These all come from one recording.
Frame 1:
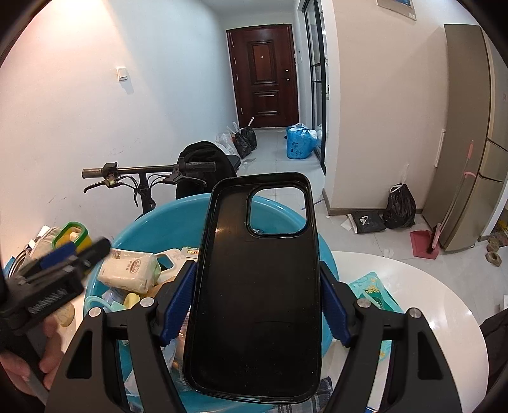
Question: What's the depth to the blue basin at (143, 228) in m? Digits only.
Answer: 0.300

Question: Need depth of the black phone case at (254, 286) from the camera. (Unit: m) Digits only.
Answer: 0.101

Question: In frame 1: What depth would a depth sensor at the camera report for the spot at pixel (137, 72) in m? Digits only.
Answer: 0.849

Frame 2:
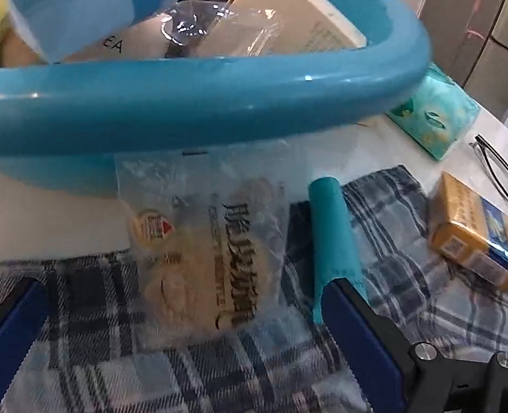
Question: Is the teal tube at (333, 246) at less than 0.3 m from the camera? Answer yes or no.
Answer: Yes.

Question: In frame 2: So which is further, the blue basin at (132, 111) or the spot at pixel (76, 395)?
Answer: spot at pixel (76, 395)

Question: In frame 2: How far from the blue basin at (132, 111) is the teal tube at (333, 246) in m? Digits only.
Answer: 0.110

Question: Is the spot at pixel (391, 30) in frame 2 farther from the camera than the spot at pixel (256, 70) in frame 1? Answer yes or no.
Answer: No.

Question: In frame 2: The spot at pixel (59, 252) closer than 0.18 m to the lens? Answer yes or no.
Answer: Yes.

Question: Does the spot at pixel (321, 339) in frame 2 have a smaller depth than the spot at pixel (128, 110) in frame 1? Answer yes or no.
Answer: Yes.

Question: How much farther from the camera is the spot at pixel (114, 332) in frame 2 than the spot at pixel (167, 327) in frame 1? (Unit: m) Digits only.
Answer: 0.045

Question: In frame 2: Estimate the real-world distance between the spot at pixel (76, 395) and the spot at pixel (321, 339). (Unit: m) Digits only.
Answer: 0.097

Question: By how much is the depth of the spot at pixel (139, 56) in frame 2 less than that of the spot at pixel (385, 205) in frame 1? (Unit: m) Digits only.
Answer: 1.223

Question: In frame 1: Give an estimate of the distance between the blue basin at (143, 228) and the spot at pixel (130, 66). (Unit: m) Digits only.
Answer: 1.187

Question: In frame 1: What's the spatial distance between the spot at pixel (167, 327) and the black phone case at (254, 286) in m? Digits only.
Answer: 0.052

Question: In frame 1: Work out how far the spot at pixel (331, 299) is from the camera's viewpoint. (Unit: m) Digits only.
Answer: 0.081

